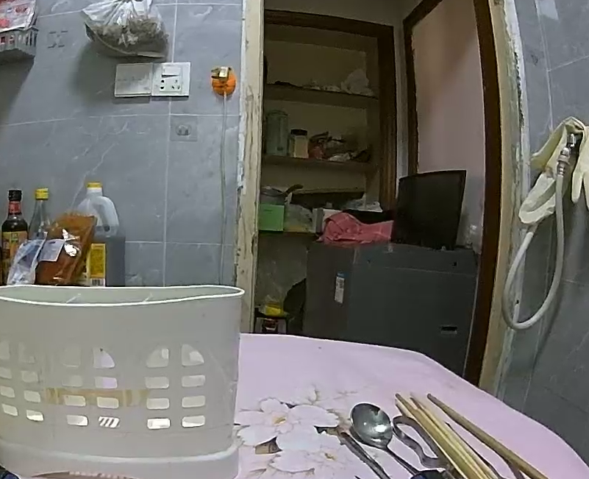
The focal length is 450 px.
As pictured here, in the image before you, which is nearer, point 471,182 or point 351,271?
point 351,271

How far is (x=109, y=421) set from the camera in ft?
0.810

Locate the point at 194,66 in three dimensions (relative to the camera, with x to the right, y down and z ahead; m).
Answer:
(-0.212, -0.414, 0.990)

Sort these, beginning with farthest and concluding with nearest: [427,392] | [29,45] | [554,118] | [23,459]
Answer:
[554,118] → [29,45] → [427,392] → [23,459]

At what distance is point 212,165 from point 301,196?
52.64 inches

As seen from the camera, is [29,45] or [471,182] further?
[471,182]

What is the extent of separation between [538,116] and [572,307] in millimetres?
524

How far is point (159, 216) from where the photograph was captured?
3.233ft

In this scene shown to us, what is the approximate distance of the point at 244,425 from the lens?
0.362 m

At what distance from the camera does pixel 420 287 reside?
1.489 meters

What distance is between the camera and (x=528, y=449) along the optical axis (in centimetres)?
34.2

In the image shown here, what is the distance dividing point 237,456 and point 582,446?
1.005 metres

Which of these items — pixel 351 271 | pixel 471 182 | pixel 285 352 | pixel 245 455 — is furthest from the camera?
pixel 471 182

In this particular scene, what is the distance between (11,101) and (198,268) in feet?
2.067

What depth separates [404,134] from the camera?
7.519 feet

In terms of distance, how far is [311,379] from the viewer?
494 millimetres

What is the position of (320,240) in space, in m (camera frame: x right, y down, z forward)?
(0.124, 0.005, 2.182)

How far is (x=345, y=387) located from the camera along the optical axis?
485mm

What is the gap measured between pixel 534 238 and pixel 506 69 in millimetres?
479

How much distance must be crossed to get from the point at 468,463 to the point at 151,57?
3.279ft

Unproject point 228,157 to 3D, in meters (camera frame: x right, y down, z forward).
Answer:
(-0.144, -0.190, 1.013)

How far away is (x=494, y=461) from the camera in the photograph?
32.0 cm

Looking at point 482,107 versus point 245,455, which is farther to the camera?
point 482,107
